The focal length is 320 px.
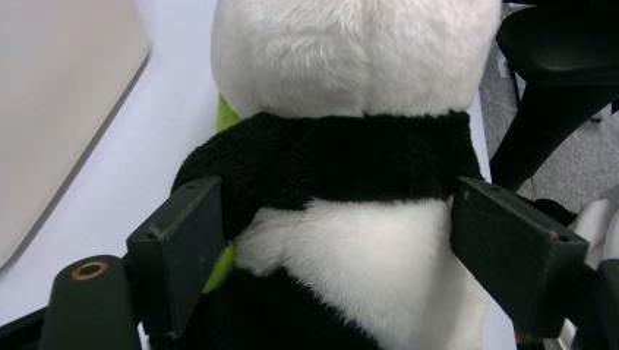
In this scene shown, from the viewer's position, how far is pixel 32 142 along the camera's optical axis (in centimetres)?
19.3

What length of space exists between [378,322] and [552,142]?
0.423 m

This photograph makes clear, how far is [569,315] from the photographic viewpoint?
0.212 ft

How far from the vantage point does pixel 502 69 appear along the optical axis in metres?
1.273

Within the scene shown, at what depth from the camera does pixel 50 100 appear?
0.650ft

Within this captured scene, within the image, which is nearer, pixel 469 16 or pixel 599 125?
pixel 469 16

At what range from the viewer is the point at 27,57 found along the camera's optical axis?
0.178 meters

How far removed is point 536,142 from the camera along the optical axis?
40.6cm

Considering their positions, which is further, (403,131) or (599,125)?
(599,125)

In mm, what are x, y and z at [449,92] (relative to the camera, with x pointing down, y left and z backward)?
(-31, -53, -119)

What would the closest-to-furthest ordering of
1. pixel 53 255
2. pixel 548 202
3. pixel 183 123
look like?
pixel 53 255
pixel 183 123
pixel 548 202

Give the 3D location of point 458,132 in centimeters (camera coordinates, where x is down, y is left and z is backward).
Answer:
(-1.7, -5.9, -12.5)

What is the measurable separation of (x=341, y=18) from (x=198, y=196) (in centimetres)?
7.6

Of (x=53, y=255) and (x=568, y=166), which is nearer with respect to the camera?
(x=53, y=255)

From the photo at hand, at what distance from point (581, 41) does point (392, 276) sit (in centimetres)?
31.5

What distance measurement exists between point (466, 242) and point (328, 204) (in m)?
0.045

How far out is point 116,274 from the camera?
60 mm

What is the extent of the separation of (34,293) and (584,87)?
1.608 feet

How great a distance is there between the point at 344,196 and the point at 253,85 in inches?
2.28

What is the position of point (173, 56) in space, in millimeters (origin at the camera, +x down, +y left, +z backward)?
(-112, 128, -298)

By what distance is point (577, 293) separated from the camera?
6.3 cm

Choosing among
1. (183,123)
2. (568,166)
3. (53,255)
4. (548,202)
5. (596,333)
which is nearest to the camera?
(596,333)

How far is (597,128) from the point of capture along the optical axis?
114.2 cm
